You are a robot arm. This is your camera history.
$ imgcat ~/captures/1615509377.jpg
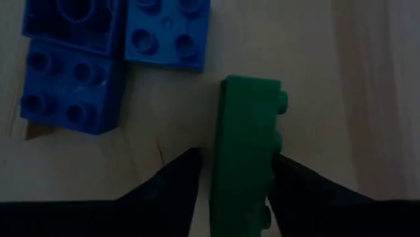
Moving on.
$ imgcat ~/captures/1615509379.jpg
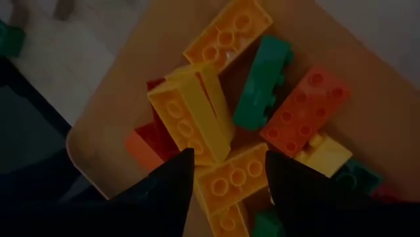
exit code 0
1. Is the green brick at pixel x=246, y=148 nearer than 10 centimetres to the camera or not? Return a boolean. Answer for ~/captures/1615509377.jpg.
true
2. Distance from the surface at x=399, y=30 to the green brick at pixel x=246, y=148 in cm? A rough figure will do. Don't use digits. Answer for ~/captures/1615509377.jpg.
ten centimetres
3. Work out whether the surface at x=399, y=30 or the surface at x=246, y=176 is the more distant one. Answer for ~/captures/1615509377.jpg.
the surface at x=399, y=30
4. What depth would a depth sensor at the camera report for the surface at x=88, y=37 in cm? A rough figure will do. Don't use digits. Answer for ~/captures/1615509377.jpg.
eight centimetres
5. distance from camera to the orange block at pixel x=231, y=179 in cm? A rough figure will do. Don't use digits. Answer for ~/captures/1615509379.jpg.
sixteen centimetres
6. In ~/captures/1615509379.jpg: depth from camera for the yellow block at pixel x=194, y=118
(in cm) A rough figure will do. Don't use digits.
fourteen centimetres
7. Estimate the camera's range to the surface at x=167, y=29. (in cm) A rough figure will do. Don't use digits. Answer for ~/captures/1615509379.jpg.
nineteen centimetres
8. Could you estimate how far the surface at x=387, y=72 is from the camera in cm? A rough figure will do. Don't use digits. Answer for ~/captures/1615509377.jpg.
eleven centimetres
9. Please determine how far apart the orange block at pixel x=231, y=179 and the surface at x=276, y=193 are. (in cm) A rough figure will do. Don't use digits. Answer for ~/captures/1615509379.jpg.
seven centimetres
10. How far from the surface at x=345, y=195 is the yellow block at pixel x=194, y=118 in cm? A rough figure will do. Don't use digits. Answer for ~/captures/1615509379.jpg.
ten centimetres
